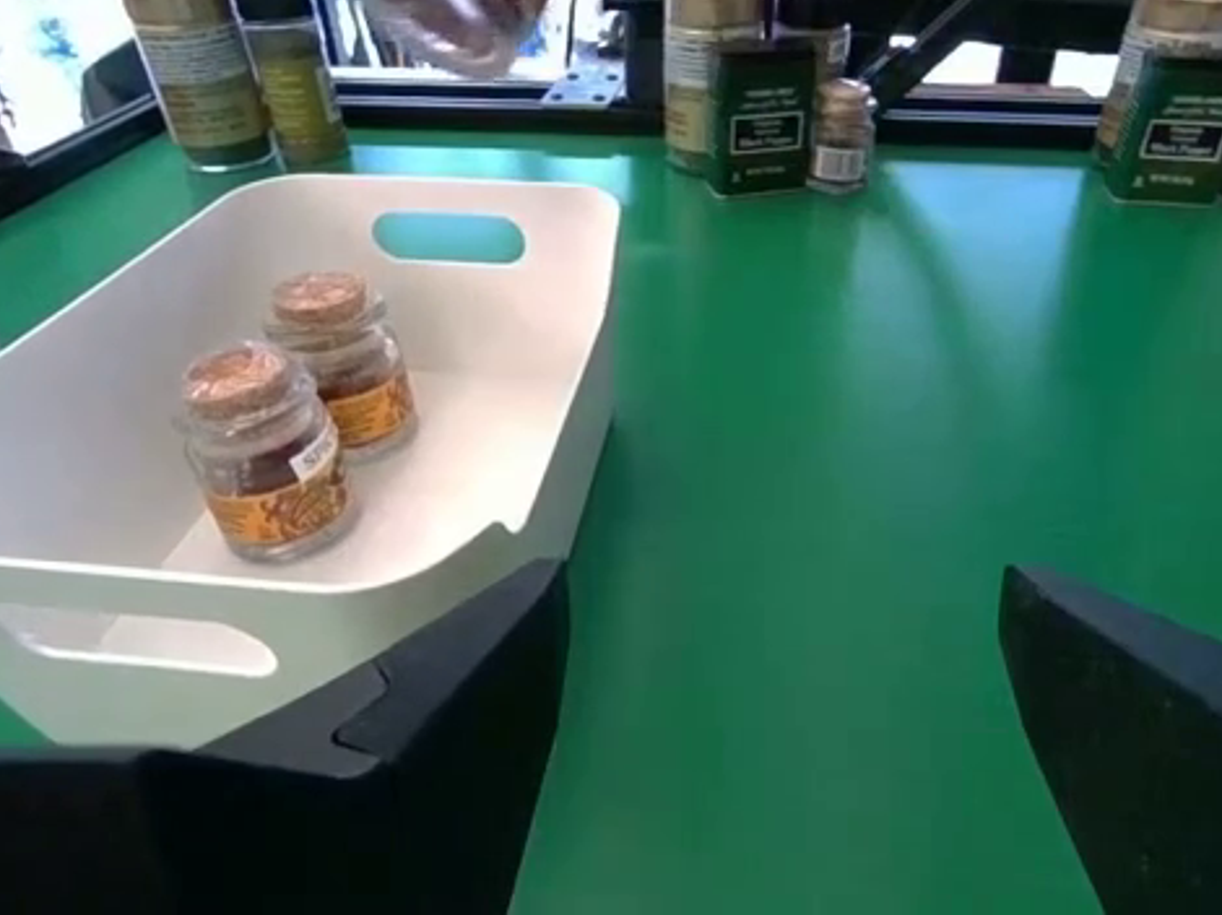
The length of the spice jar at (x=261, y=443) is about 0.06m.
